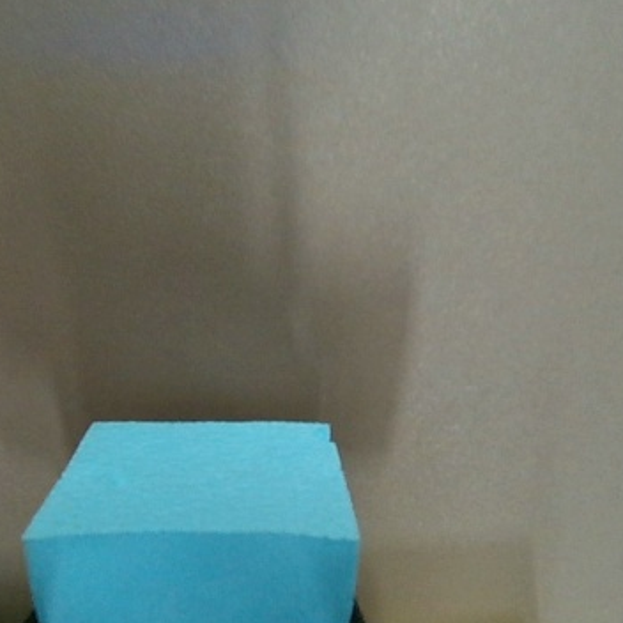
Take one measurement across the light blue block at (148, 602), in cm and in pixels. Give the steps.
Real size ≈ 5.6 cm
Edge pixels: (36, 602), (351, 602)
Size in the image = 351 − 36 = 315 px
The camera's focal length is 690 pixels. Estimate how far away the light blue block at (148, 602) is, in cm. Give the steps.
Depth = focal length × real size ÷ size in the image = 690 × 5.6 ÷ 315 = 12.3 cm
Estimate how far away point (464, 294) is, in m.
0.171
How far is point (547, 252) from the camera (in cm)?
16.7
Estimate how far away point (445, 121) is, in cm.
16.0
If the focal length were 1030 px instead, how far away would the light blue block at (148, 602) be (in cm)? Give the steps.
Depth = focal length × real size ÷ size in the image = 1030 × 5.6 ÷ 315 = 18.3 cm
